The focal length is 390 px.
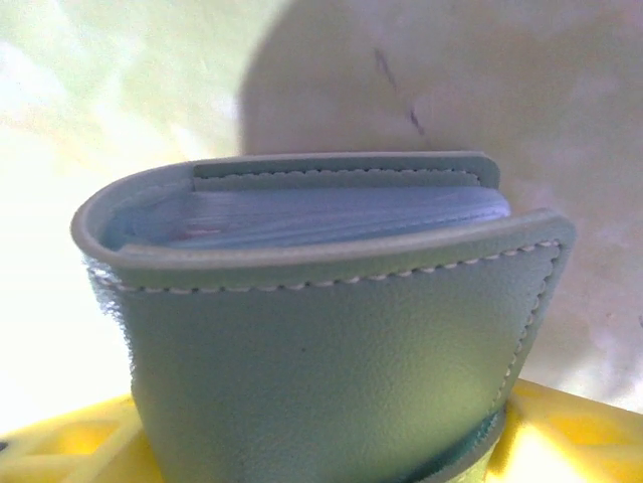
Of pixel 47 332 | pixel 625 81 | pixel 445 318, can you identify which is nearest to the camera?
pixel 445 318

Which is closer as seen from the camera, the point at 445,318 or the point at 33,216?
the point at 445,318

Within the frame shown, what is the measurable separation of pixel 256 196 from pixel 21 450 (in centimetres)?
5.6

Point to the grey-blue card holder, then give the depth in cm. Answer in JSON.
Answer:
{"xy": [332, 353], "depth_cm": 5.0}

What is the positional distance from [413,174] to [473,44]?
25 mm

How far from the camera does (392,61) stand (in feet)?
0.23

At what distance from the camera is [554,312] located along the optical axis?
0.313 ft

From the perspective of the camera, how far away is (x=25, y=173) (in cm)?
7.7

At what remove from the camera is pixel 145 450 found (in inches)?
2.62

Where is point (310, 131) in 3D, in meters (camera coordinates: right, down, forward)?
(-0.003, -0.021, 0.075)

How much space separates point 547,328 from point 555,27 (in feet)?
0.22

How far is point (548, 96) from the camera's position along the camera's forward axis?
0.242 ft

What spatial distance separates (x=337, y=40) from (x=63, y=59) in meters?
0.05

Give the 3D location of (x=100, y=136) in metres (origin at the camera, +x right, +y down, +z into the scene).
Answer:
(-0.043, -0.020, 0.074)

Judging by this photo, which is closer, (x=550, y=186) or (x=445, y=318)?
(x=445, y=318)

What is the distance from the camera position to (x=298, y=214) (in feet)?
0.23

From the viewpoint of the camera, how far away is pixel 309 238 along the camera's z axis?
0.07 m

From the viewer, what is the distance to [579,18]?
0.07 meters
